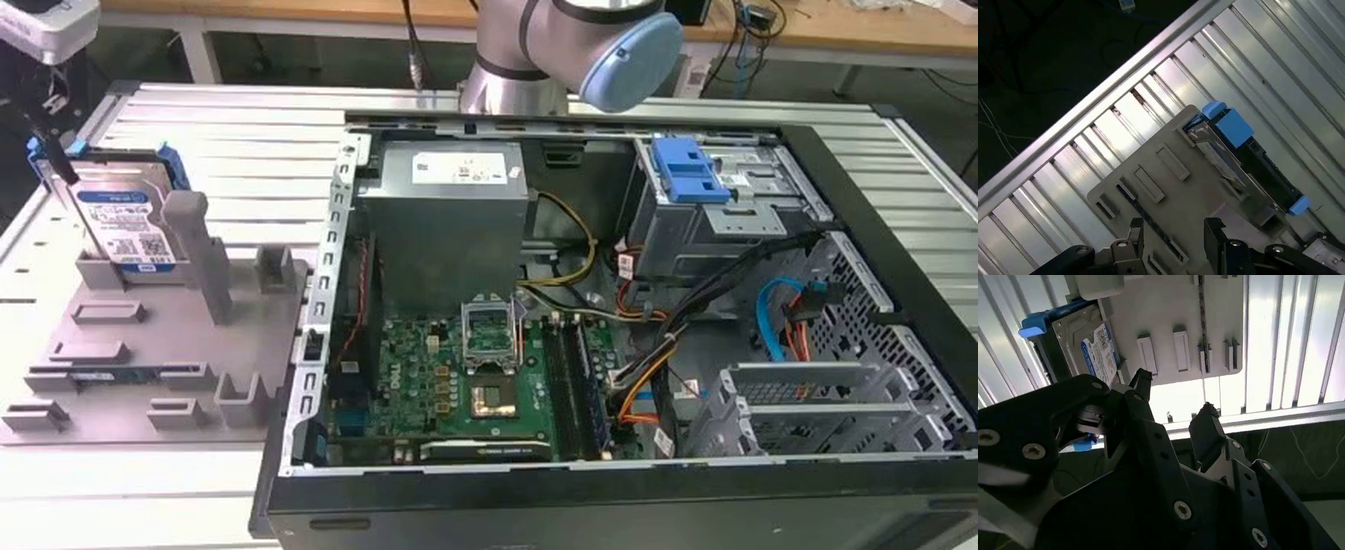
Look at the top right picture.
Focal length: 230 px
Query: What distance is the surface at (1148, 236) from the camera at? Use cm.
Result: 32.5 centimeters
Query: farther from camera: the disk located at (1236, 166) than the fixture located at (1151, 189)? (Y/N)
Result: N
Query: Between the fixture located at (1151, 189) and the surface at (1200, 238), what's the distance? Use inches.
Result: 4.0 inches
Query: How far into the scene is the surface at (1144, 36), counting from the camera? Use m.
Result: 1.170 meters
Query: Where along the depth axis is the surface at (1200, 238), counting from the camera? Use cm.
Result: 32.9 centimeters
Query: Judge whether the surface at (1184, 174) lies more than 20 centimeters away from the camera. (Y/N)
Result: Y
